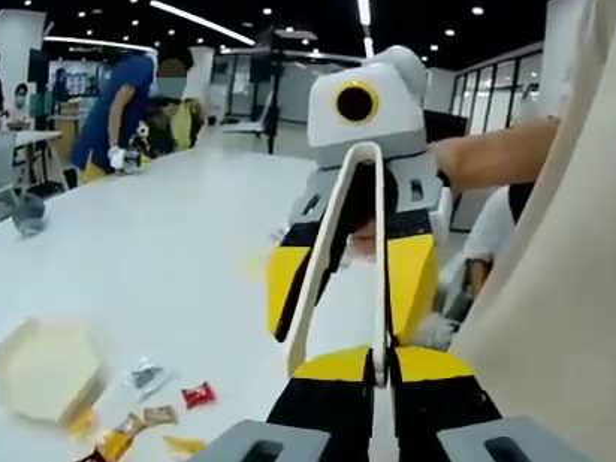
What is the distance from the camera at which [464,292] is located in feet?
3.425

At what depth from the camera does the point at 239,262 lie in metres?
0.713

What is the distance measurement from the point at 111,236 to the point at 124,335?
15.35 inches

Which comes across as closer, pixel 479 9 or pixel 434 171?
pixel 434 171

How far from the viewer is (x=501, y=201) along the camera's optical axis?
934 millimetres

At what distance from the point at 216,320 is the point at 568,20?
3220 mm

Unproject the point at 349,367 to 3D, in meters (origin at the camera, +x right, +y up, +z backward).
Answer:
(0.011, -0.042, -0.092)

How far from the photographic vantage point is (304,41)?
17.268 feet

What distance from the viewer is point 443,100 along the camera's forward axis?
198.57 inches

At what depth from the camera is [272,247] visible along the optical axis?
2.606 feet

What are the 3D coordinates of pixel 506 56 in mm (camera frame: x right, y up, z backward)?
(3074, 2802, -3780)

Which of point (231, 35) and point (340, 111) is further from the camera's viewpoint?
point (231, 35)

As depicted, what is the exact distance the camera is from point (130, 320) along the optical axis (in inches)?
18.94

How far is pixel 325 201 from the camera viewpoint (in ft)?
0.611

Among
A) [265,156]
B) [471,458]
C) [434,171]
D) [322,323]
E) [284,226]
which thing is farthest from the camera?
[265,156]

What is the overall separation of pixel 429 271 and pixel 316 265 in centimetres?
5.0

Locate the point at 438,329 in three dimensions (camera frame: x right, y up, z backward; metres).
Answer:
(0.343, -0.278, -0.785)

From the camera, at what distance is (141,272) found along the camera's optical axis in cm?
61.6

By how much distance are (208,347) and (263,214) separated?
57.2 centimetres

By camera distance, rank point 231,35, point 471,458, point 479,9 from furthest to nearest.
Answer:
point 231,35 > point 479,9 > point 471,458

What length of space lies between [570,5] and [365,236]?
3175 millimetres

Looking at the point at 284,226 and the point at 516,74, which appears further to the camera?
the point at 516,74

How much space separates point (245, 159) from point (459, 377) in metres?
1.733
